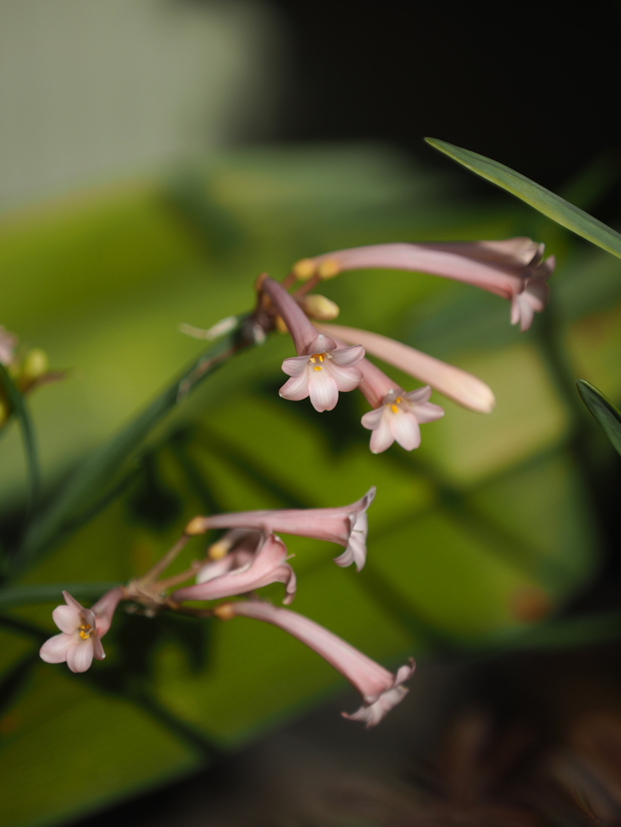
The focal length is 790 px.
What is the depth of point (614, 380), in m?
0.157
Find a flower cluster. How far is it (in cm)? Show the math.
Location: (242, 577)
Opposite edges: (63, 594), (412, 663)
Size in the image = √((412 - 63)² + (663 - 594)²) = 356 px
Actual size ≈ 4.7 cm
Distance from the camera = focal length · actual size / size in the image = 790 · 4.7 / 356 = 10.4 cm
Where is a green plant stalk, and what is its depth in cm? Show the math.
Location: (120, 450)
Opposite edges: (11, 577), (247, 314)
Size in the image = √((247 - 11)² + (577 - 314)²) = 353 px
Actual size ≈ 5.3 cm
Distance from the camera = focal length · actual size / size in the image = 790 · 5.3 / 353 = 11.9 cm
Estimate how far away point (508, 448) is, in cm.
15.2
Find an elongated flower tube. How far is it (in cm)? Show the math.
Location: (459, 265)
Opposite edges: (305, 260), (549, 277)
Size in the image = √((549 - 305)² + (277 - 260)²) = 245 px
Actual size ≈ 3.6 cm
Distance from the camera = focal length · actual size / size in the image = 790 · 3.6 / 245 = 11.6 cm
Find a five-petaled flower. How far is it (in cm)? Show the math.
Location: (335, 655)
Opposite edges: (224, 604), (400, 701)
Size in the image = √((400 - 224)² + (701 - 604)²) = 201 px
Actual size ≈ 2.7 cm
Distance from the camera = focal length · actual size / size in the image = 790 · 2.7 / 201 = 10.6 cm
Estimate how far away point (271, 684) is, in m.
0.145
